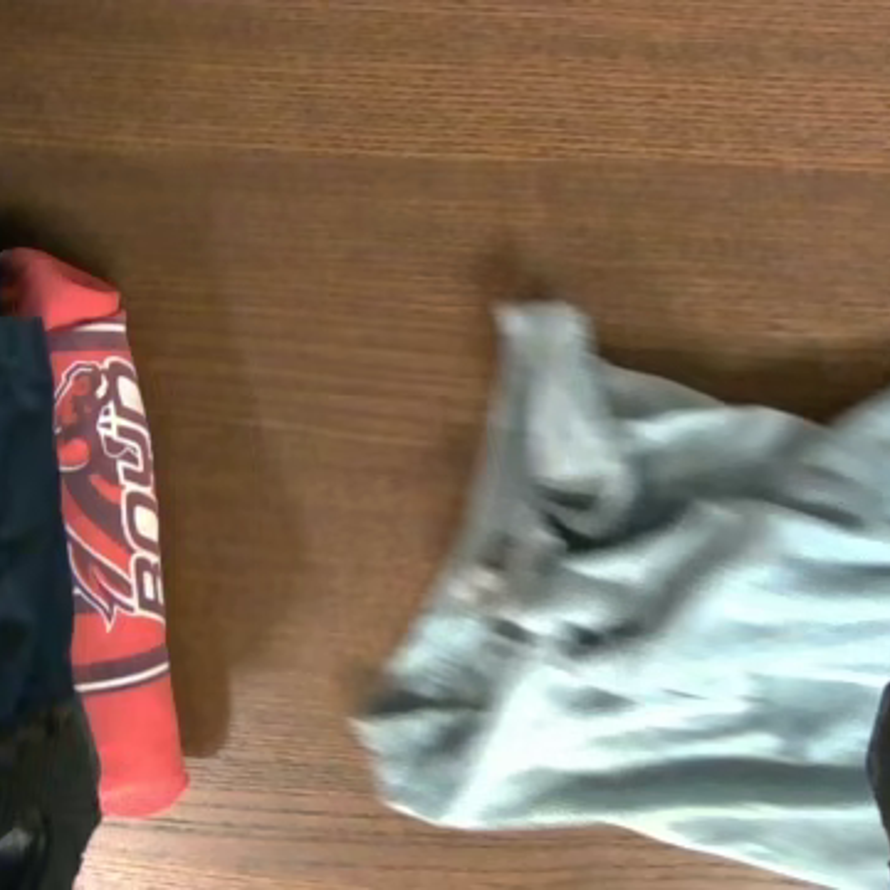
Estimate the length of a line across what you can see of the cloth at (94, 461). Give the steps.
True size ≈ 19.9 cm
Edges: (57, 261), (159, 808)
Size in pixels = √((159 - 57)² + (808 - 261)²) = 556 px
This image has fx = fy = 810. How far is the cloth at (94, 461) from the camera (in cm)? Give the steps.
Distance = focal length · true size / size in pixels = 810 · 19.9 / 556 = 29.0 cm
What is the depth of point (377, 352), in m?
0.297
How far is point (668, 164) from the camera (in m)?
0.281
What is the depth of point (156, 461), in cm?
30.8
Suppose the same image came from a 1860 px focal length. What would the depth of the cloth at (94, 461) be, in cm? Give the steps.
Distance = focal length · true size / size in pixels = 1860 · 19.9 / 556 = 66.6 cm
